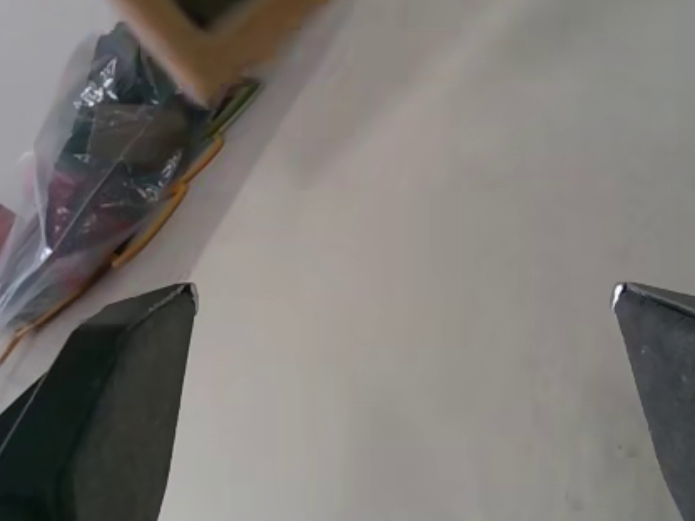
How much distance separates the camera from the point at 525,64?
19.6 cm

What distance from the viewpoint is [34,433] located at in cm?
6.3

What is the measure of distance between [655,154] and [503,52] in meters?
0.09

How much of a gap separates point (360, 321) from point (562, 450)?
77 millimetres

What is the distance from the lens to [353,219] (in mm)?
217

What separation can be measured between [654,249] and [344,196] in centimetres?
12.6

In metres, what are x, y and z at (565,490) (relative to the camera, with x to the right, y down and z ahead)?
(0.036, 0.038, 0.107)

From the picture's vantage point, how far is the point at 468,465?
0.12m

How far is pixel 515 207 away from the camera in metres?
0.16

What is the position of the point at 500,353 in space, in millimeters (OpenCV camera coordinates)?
(32, 19, 136)

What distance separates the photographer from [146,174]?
0.37m

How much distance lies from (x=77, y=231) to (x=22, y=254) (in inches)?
1.66

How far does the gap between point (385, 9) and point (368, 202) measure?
0.542 ft

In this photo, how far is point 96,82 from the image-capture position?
38.1 cm

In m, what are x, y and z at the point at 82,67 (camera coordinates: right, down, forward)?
(-0.161, -0.117, 0.401)

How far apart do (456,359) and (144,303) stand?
77 mm

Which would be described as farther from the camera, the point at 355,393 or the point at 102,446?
the point at 355,393

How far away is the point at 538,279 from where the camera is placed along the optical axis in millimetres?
140

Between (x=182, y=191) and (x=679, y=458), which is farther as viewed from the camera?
(x=182, y=191)

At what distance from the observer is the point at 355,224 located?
0.21 m

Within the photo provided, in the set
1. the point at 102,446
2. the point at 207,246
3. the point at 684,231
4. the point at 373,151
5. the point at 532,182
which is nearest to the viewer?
the point at 102,446

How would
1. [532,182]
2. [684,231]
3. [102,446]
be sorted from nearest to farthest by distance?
1. [102,446]
2. [684,231]
3. [532,182]

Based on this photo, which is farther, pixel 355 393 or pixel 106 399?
pixel 355 393
